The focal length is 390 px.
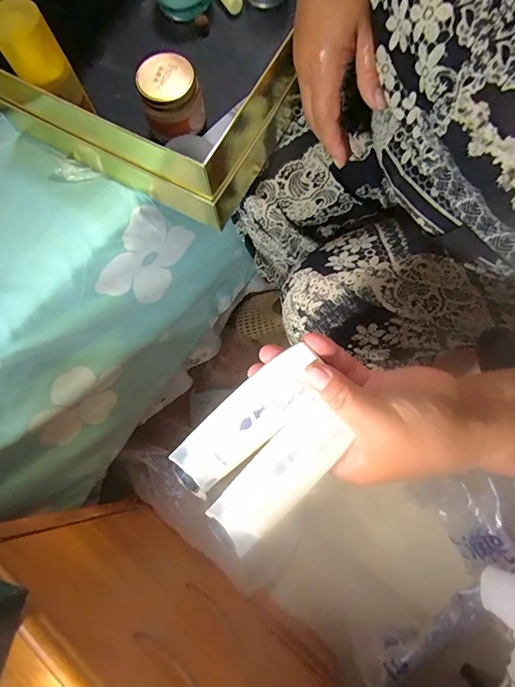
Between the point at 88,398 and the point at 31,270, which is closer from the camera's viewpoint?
the point at 31,270

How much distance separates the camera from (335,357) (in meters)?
0.25

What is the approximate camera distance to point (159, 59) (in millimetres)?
359

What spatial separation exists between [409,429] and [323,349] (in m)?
0.07

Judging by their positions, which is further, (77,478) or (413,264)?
(77,478)

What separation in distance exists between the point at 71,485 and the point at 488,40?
2.061 feet

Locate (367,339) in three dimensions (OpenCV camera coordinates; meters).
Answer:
(0.111, -0.004, 0.393)

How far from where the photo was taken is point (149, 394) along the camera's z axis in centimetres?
60.1

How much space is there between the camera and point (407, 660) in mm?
572

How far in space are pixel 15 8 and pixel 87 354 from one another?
12.46 inches

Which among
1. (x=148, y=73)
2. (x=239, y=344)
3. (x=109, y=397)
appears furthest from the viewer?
(x=239, y=344)

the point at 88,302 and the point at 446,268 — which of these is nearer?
the point at 446,268

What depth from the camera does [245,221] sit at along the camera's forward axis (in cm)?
49.8

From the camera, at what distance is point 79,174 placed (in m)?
0.40

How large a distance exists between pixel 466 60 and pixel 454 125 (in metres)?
0.03

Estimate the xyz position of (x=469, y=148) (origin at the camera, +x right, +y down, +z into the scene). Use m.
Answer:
(0.132, -0.121, 0.242)

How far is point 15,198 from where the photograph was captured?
0.40 m

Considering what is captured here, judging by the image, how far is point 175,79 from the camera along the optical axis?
1.176 feet

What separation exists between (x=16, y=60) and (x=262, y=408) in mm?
342

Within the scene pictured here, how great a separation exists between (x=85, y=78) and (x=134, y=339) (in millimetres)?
295

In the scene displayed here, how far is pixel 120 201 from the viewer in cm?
39.9

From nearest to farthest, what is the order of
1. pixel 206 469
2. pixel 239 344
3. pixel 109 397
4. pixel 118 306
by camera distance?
pixel 206 469 → pixel 118 306 → pixel 109 397 → pixel 239 344

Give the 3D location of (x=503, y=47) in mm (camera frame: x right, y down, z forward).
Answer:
(131, -157, 206)
